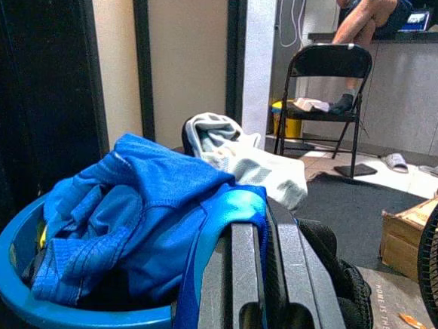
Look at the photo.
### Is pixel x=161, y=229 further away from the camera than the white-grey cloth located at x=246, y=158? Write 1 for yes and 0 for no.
0

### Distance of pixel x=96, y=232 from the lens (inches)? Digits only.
11.5

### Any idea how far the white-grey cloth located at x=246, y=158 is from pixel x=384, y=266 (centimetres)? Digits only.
101.0

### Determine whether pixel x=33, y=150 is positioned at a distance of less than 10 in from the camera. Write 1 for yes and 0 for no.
0

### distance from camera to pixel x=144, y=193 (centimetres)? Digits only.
25.5

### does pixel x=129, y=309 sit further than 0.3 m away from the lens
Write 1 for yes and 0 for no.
0

